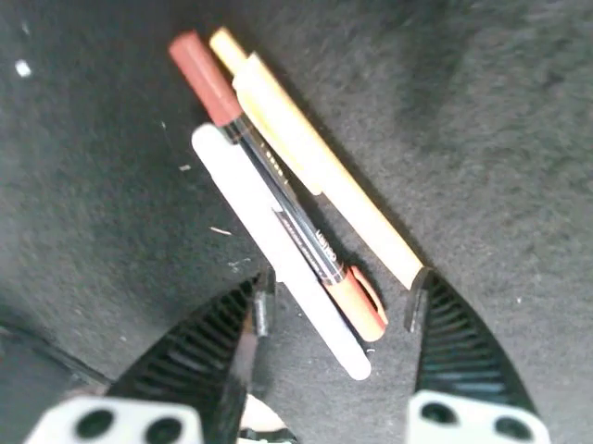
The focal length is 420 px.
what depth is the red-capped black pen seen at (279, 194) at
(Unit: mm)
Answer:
About 163 mm
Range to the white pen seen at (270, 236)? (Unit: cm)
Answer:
About 16.9 cm
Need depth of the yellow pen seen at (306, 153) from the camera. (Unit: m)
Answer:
About 0.150 m
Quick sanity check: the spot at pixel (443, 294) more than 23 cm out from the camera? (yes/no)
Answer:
No
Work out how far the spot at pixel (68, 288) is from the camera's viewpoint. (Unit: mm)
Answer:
About 204 mm
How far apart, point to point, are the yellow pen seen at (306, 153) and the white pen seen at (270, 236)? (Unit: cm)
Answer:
About 3.9 cm
